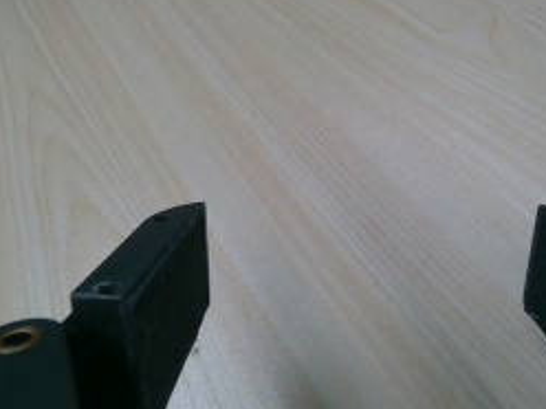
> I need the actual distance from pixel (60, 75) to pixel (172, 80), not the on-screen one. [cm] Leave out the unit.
6.1
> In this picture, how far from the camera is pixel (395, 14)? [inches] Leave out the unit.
8.2
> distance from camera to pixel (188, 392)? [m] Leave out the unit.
0.133
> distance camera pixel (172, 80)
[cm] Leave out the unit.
21.6
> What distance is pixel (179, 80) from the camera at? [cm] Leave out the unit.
21.5
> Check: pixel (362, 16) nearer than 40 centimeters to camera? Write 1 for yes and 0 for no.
1
